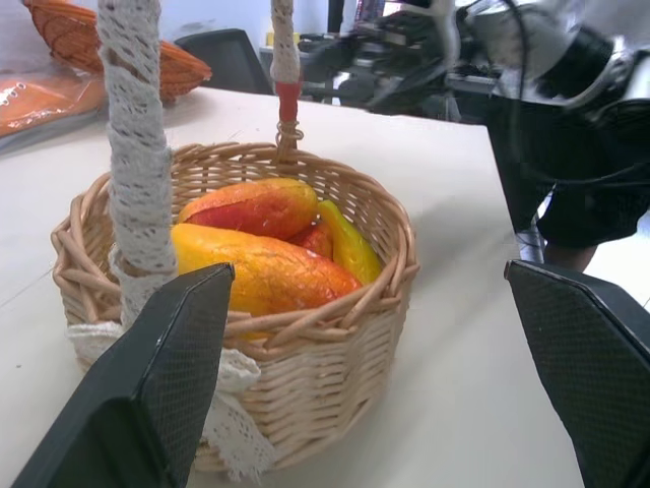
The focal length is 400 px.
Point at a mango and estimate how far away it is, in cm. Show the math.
Pixel: (274, 207)
Edges: (202, 196), (315, 213)
Size in pixels = sqrt((315 - 202)**2 + (213 - 196)**2) = 114 px
Actual size ~ 7.5 cm
Depth = focal length * actual size / size in pixels = 400 * 7.5 / 114 = 26.3 cm
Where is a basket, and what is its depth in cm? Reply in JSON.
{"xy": [66, 25], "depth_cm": 52.8}
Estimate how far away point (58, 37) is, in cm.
54.7
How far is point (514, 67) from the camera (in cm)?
32.6
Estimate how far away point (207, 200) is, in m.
0.247
